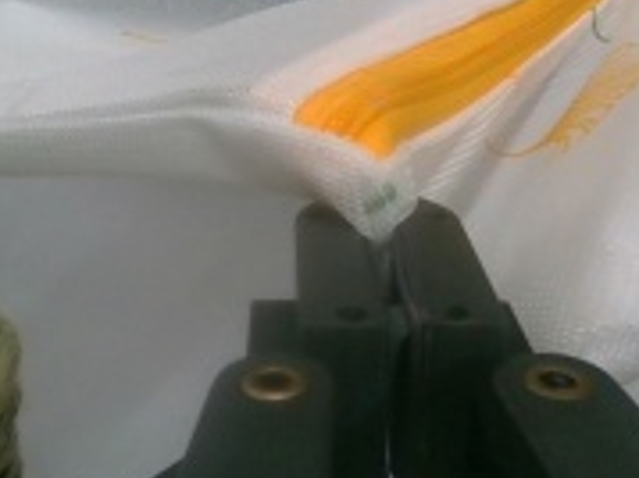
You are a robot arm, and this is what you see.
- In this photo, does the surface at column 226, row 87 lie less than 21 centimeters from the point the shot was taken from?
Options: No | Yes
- Yes
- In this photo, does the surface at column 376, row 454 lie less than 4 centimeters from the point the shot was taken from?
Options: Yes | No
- No
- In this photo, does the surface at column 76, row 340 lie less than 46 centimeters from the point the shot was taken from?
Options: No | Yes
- Yes
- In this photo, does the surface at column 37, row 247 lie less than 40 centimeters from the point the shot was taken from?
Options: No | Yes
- Yes
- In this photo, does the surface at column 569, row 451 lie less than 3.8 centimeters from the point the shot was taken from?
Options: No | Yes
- No
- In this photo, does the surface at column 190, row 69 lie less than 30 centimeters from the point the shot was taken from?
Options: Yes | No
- Yes
